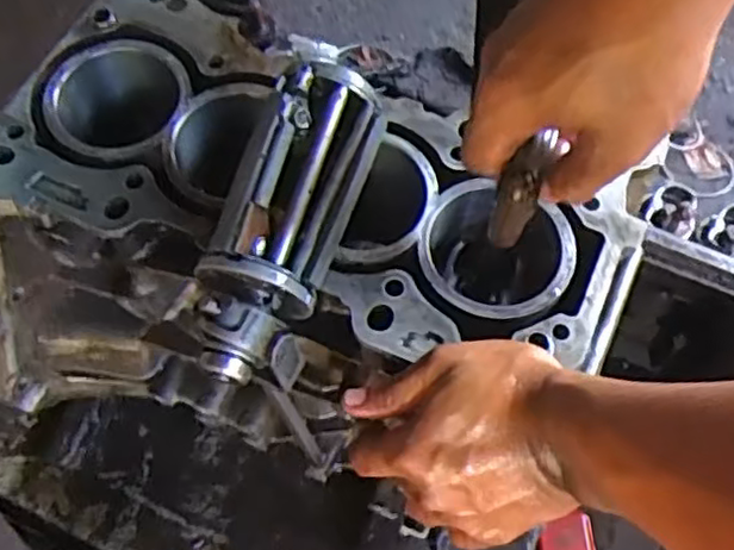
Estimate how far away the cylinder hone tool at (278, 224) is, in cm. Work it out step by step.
Edge pixels: (348, 54), (221, 354)
Actual size parallel to the image plane ≈ 16.3 cm
Size in pixels = √((348 − 221)² + (354 − 54)²) = 326 px
Focal length ≈ 790 px
Distance from the camera = focal length × actual size ÷ size in pixels = 790 × 16.3 ÷ 326 = 39.5 cm
